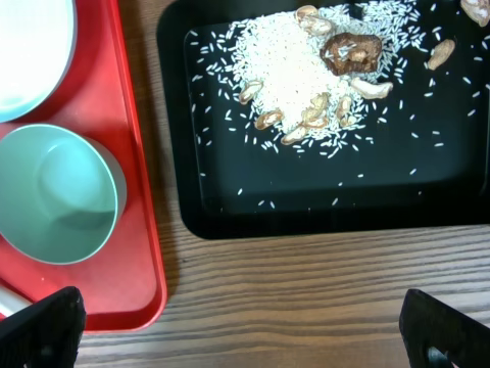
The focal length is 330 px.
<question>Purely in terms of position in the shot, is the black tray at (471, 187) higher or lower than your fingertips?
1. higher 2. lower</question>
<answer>1.</answer>
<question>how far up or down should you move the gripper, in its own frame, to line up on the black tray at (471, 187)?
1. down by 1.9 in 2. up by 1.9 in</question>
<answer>1.</answer>
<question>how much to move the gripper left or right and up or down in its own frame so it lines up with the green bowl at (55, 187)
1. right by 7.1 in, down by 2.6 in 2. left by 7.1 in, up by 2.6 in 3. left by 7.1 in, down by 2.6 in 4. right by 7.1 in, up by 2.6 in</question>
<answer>3.</answer>
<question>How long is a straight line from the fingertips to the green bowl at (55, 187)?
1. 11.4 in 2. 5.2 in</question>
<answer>1.</answer>
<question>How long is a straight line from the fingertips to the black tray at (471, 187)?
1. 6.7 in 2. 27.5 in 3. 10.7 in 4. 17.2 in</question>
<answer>3.</answer>
